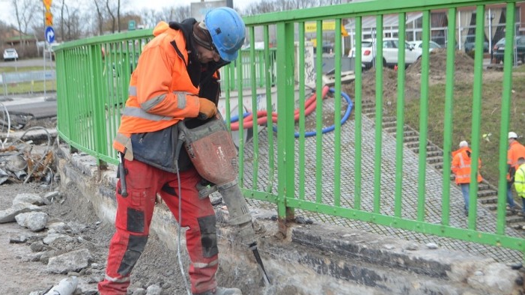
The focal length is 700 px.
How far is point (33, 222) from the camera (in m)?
7.125
